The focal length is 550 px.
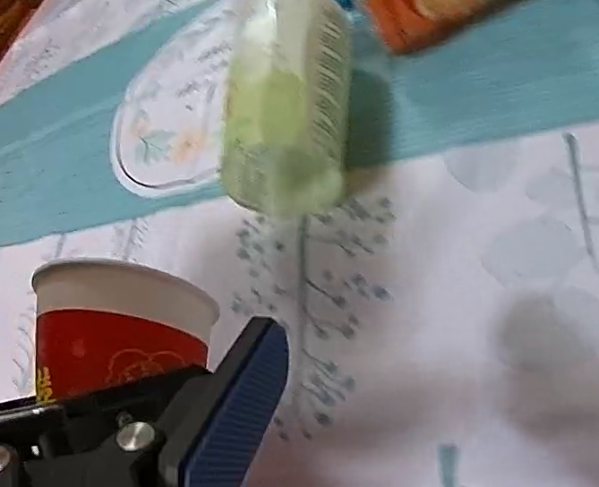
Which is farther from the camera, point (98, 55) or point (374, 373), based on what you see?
point (98, 55)

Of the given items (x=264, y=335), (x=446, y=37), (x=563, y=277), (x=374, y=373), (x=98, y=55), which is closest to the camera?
(x=264, y=335)

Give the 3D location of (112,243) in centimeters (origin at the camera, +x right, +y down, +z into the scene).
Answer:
(-12.1, 0.2, 33.8)

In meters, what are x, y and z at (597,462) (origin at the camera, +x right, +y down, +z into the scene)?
(0.091, 0.075, 0.149)

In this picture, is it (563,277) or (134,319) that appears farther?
(563,277)

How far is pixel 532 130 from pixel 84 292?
19.2 cm

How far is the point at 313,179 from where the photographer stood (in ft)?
0.797

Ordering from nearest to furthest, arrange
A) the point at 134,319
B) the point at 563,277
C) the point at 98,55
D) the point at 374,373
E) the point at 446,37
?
1. the point at 134,319
2. the point at 563,277
3. the point at 374,373
4. the point at 446,37
5. the point at 98,55

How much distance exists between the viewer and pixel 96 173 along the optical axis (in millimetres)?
391

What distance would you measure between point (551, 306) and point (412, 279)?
0.190 feet

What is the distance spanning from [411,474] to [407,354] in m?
0.047

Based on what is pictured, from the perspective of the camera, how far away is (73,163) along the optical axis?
421mm

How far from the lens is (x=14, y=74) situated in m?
0.661

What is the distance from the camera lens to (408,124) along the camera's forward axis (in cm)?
26.0

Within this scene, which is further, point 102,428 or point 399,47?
point 399,47

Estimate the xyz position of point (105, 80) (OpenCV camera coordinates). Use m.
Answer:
(-0.187, -0.140, 0.470)

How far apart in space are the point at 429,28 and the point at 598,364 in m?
0.186

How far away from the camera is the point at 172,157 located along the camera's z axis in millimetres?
348

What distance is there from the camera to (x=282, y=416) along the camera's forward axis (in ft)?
0.719

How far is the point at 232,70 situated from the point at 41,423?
19.3 cm

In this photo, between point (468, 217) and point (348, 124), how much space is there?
0.092m

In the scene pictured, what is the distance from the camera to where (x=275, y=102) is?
0.230m

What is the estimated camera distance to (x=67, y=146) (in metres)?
0.444
